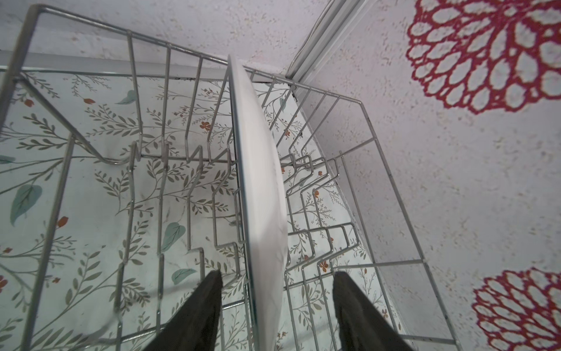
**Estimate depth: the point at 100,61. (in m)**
0.246

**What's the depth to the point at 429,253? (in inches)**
13.3

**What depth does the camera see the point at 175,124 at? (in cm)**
26.0

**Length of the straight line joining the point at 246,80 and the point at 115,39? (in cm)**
28.7

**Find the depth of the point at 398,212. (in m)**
0.366

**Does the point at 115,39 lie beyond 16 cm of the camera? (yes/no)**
yes

